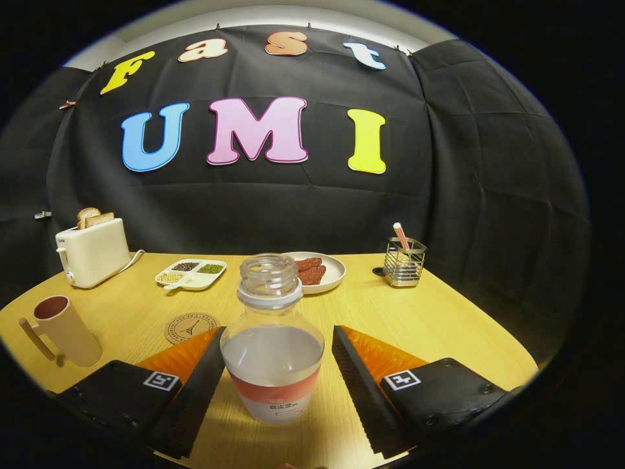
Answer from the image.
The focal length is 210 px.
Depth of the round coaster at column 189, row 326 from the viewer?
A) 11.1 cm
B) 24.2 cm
B)
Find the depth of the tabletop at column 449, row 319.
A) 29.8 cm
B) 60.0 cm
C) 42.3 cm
A)
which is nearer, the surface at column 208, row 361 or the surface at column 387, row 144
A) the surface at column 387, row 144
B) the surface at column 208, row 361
B)
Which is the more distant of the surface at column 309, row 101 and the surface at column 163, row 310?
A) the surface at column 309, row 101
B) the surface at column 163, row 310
A)
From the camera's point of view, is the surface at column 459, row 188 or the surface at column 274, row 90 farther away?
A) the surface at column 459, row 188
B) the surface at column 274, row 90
A)
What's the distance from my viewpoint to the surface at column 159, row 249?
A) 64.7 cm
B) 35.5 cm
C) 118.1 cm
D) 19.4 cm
A)
